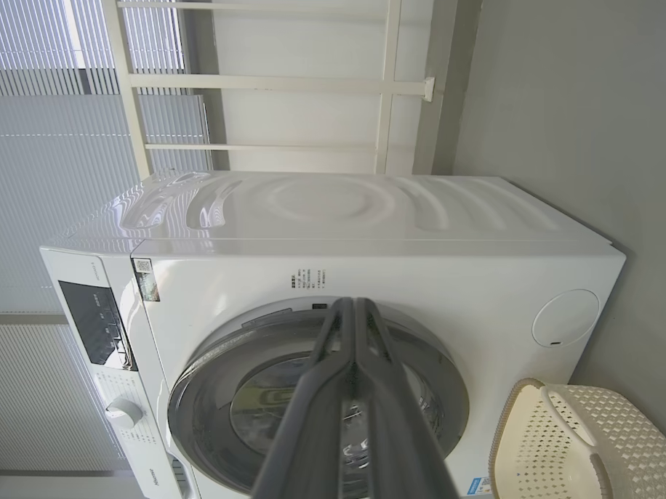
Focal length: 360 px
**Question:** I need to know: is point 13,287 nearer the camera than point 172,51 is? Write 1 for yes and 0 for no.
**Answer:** 0

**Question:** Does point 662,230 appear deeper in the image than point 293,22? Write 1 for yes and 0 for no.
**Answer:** 0

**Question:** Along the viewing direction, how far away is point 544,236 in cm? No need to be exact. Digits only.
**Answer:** 51

